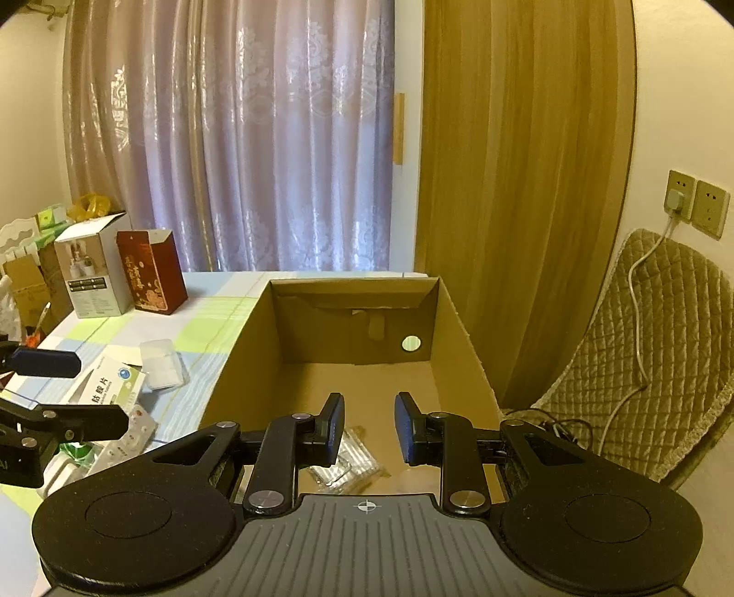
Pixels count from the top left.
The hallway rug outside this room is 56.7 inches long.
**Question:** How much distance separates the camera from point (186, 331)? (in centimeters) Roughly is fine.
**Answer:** 54 cm

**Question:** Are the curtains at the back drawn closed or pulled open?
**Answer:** The curtains are drawn closed.

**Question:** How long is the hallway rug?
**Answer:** The hallway rug is 56.7 inches long.

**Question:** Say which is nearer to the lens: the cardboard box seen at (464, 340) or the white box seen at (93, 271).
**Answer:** The cardboard box

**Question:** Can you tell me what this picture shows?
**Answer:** A black two-fingered gripper is in front of an open cardboard box on a table with a checked covering, with other boxes and small items to the left and a curtain behind.

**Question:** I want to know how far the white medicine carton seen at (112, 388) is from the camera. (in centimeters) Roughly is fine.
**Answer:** 34 cm

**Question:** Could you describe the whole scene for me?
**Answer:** A table with a pale blue, green and white checked covering holds a large brown box, with smaller boxes, a medicine carton and a clear plastic container to its left. Behind it are shiny patterned curtains and a wood-grain panel, while on the right a quilted cover is draped below wall sockets with a white cable plugged in. Black gripper parts fill the bottom of the view.

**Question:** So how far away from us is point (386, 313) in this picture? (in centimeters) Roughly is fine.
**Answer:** 43 cm

